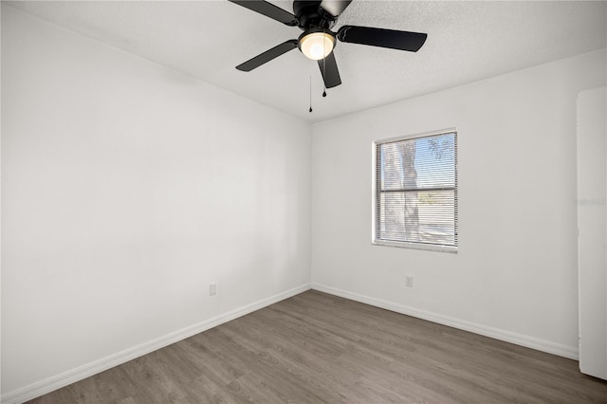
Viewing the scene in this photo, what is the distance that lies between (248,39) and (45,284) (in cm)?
236

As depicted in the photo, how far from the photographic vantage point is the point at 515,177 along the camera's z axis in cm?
266

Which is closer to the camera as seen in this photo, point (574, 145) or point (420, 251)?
point (574, 145)

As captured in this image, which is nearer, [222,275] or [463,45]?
[463,45]

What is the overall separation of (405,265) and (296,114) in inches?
99.5

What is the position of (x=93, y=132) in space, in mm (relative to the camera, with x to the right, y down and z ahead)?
(-1674, -555, 2172)

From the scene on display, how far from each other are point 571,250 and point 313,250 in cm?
293

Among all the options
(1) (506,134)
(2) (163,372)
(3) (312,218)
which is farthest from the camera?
(3) (312,218)

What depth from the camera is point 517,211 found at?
8.71 feet

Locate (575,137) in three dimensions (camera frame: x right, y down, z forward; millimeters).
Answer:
(2379, -569, 2387)

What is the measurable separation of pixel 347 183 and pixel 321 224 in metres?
0.76

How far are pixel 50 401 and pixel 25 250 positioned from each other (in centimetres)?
104

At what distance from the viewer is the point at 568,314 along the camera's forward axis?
2.40m

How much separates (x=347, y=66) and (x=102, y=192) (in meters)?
2.40

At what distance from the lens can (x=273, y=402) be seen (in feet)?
6.07

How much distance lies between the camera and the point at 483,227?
2.84m

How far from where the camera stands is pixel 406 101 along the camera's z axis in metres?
3.36

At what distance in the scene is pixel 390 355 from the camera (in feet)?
7.95

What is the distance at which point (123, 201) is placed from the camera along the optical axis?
233cm

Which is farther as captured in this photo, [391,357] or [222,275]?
[222,275]

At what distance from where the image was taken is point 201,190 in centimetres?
290

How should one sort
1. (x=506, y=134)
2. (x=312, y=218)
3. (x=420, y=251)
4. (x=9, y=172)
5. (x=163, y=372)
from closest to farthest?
(x=9, y=172)
(x=163, y=372)
(x=506, y=134)
(x=420, y=251)
(x=312, y=218)

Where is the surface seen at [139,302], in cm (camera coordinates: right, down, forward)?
(-145, 89, 241)
